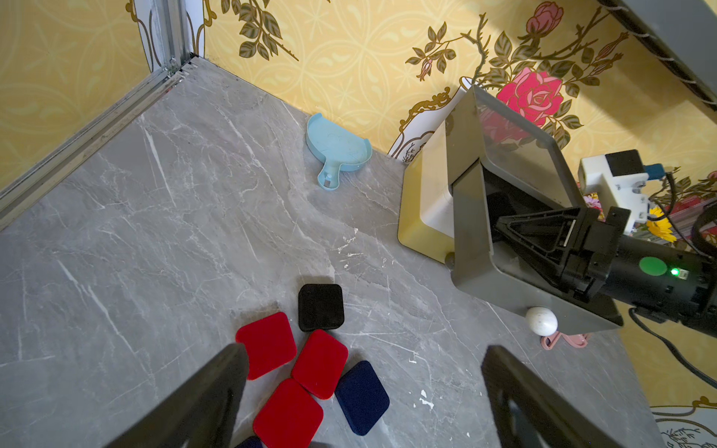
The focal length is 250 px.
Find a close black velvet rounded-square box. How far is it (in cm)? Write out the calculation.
Pixel: (319, 297)
Edges: (298, 307), (343, 307)
Size in the image = 343 - 298 = 45 px
True size: about 6.0 cm
Distance = focal length * true size / size in the image = 250 * 6.0 / 45 = 33.3 cm
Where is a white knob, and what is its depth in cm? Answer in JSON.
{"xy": [541, 318], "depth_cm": 26.9}
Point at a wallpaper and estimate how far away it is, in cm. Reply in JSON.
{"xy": [73, 62], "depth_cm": 32.5}
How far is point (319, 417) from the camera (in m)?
0.273
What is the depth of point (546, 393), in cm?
6.9
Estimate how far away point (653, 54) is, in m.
0.369
